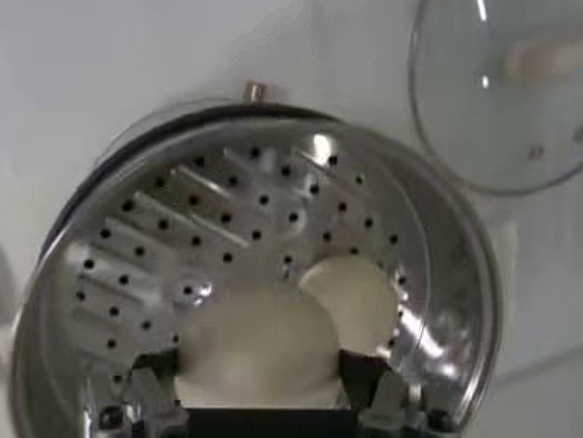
Query: From the steamed baozi located at <260, 347>, how far is pixel <169, 434> (mm)?
Result: 76 mm.
Query: Guess how far the steamed baozi located at <260, 347> is from the lens. Use mm.
Result: 212 mm.
Query: please estimate depth for pixel <226, 178>
Use mm.
Result: 321 mm.
Query: Out of pixel <390, 174> and pixel <169, 434>, which is closer in?
Result: Pixel <169, 434>.
Query: What's the range from the camera to pixel <500, 368> (mm)?
Result: 648 mm.
Query: how much behind pixel <272, 387> is pixel <433, 192>
Use mm.
Result: 84 mm.
Query: distance camera pixel <32, 384>
Use mm.
Result: 271 mm.
